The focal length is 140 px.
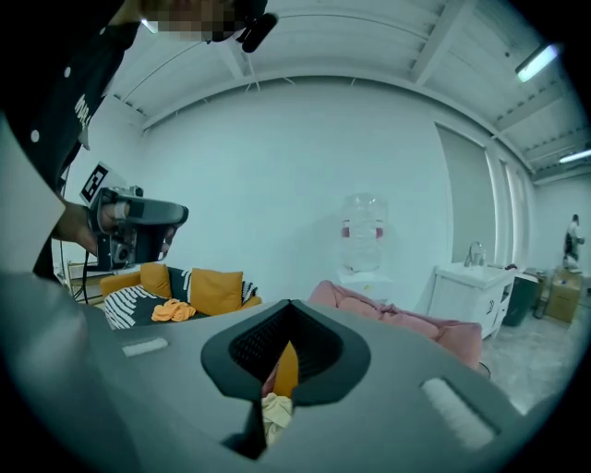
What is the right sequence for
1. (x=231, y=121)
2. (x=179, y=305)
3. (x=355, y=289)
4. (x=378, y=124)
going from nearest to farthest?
(x=355, y=289), (x=179, y=305), (x=378, y=124), (x=231, y=121)

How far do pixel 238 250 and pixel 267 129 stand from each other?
1.12 m

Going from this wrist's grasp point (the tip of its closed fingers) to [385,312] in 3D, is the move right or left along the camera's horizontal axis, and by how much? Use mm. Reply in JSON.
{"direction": "right", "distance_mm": 311}

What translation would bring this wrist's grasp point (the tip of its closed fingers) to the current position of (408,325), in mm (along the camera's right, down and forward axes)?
(343, 218, 200)

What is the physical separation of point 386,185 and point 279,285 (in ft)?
3.89

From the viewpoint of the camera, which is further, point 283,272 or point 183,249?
point 183,249

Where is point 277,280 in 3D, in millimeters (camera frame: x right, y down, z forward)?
(-146, 363, 1082)

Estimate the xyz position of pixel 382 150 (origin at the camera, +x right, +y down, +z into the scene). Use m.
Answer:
(0.744, -0.726, 0.980)

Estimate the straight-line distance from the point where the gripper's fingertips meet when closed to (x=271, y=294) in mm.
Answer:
1090

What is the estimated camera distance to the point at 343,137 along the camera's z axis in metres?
1.02

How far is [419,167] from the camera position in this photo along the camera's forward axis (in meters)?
0.94

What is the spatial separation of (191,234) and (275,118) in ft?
4.50

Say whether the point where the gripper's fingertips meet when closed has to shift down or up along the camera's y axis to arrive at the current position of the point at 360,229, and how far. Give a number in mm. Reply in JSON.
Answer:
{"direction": "up", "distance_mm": 82}

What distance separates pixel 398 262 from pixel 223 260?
1463 millimetres

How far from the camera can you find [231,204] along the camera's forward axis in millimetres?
1136

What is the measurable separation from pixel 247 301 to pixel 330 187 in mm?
1083

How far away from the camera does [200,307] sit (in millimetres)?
940

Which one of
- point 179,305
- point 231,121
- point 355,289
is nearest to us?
point 355,289

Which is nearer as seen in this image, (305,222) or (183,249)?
(305,222)

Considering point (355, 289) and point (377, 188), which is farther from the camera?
point (377, 188)

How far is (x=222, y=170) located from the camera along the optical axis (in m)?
1.15

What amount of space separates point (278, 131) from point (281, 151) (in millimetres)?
227

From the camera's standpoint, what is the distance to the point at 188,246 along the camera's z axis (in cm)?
119.4

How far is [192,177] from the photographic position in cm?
119.6

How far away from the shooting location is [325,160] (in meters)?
1.04

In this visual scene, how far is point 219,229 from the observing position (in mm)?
1150

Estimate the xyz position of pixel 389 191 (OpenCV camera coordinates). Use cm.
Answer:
(74.9, -34.7, 97.8)
